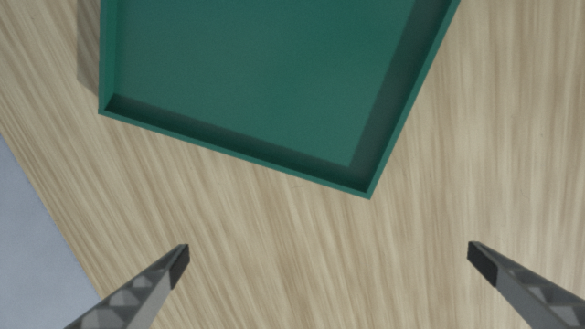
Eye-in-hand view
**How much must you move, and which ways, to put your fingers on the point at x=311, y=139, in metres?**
left 0.004 m, up 0.032 m, forward 0.074 m

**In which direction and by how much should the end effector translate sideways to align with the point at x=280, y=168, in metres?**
left 0.022 m

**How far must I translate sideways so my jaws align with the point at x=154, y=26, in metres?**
left 0.087 m

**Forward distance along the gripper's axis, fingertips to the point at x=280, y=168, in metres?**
0.071 m

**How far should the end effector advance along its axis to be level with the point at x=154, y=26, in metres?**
0.071 m

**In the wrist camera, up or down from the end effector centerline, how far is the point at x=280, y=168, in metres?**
up 0.016 m

